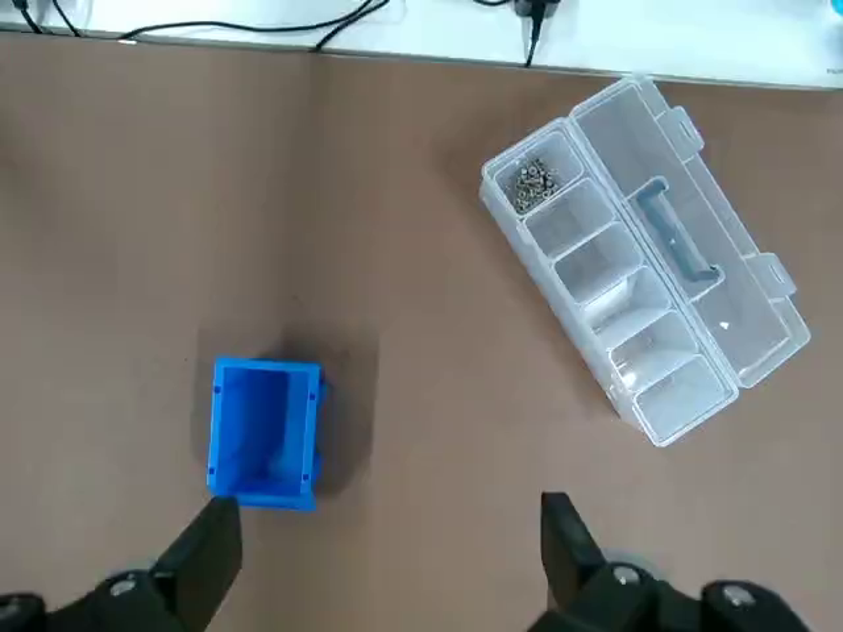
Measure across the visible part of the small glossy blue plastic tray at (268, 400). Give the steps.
Actual span ≈ 11.2 cm
Edges: (211, 430), (315, 437)
Apparent span = √((315 - 211)² + (437 - 430)²) = 104 px
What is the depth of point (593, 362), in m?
0.604
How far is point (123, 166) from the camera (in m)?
0.623
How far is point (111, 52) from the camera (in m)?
0.622
